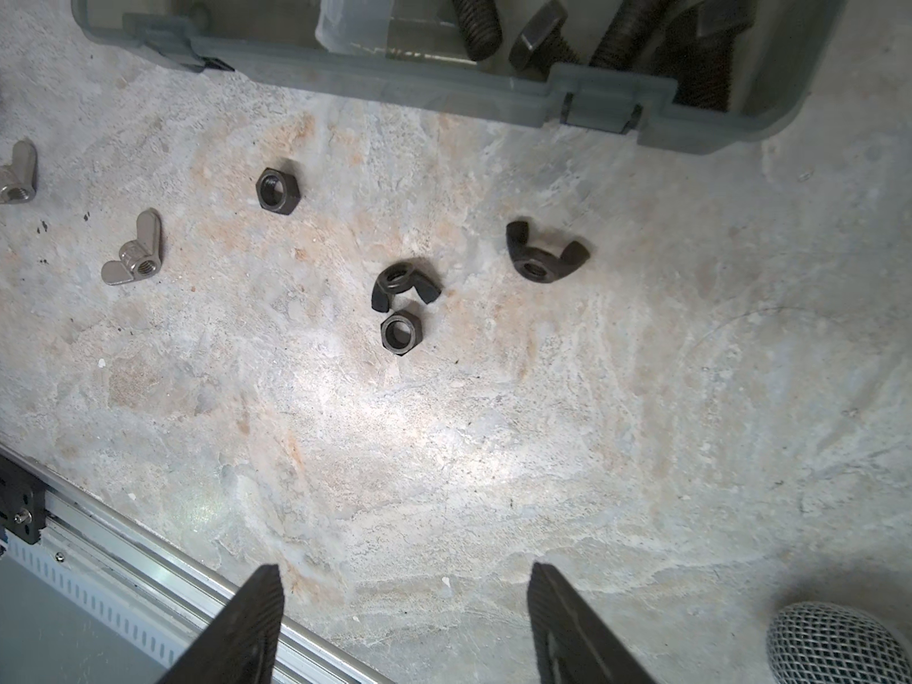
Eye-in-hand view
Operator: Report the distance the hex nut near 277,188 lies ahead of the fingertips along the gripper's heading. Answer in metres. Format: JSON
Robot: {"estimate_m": 0.181}
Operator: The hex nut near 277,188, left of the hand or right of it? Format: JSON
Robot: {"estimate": "left"}
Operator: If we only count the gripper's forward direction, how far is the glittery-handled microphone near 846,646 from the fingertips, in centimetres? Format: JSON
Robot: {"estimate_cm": 2.7}
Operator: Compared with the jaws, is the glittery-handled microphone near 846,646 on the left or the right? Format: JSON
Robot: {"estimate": "right"}
